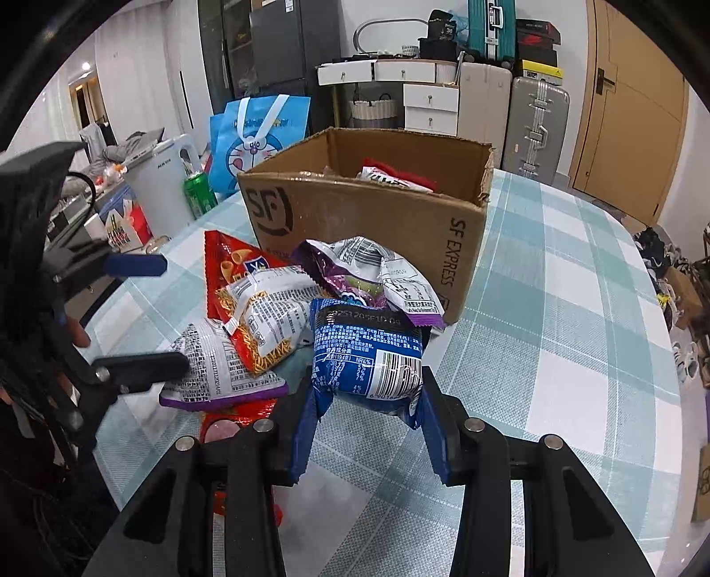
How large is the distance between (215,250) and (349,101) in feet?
7.264

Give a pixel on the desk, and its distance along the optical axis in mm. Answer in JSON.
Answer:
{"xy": [555, 320], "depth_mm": 215}

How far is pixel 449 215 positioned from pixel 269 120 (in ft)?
2.005

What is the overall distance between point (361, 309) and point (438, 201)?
0.080m

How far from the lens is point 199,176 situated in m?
0.498

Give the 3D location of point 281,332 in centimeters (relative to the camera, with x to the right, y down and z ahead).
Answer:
(-5.6, 1.6, 17.1)

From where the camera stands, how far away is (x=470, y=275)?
0.173m

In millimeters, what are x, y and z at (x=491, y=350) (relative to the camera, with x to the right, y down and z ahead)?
(98, 34, 200)

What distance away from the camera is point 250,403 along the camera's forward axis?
6.33 inches

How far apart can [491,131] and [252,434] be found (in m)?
1.870

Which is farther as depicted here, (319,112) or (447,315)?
(319,112)

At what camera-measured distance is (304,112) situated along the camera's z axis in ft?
1.741

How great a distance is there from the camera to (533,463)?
0.061 m

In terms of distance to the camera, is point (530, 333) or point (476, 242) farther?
point (530, 333)

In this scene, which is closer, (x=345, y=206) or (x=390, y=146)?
(x=345, y=206)

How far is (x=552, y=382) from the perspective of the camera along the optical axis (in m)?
0.175

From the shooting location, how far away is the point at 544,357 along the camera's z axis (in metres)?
0.191

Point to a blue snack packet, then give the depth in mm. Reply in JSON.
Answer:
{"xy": [366, 351], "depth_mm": 102}

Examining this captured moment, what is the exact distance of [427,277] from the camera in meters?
0.191
